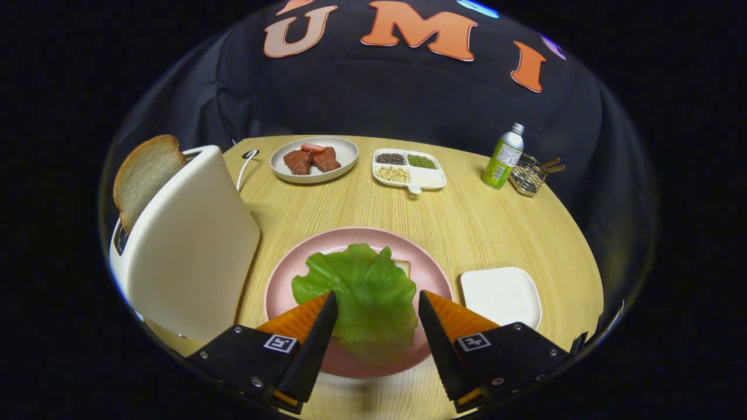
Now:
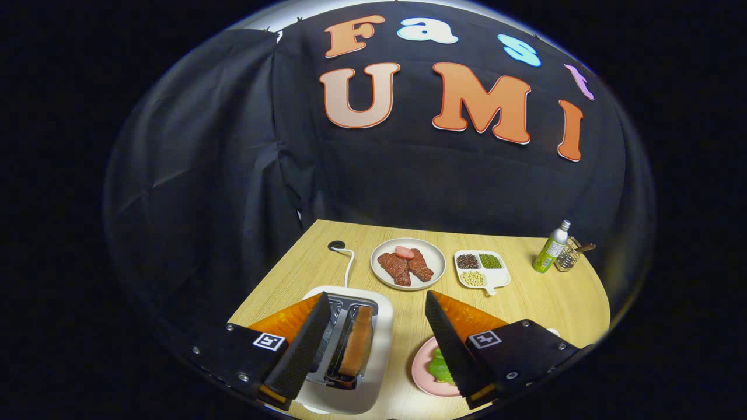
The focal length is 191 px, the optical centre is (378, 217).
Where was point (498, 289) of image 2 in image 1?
[429, 192]
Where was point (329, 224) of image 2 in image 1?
[252, 140]
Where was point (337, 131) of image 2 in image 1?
[271, 62]
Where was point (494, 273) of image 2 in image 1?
[424, 172]
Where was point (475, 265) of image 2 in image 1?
[399, 162]
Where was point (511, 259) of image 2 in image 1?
[452, 167]
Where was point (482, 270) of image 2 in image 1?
[408, 167]
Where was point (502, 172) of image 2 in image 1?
[441, 83]
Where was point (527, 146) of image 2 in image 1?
[472, 64]
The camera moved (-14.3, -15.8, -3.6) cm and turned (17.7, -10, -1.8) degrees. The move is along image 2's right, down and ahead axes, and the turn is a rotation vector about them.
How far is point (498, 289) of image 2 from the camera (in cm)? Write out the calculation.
Same point in image 1: (429, 192)
Lens distortion: too large to triangulate
Depth by eye ≈ 39.2 cm
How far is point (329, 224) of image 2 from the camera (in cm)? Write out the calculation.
Same point in image 1: (252, 140)
Lens distortion: too large to triangulate
Depth by eye ≈ 67.0 cm
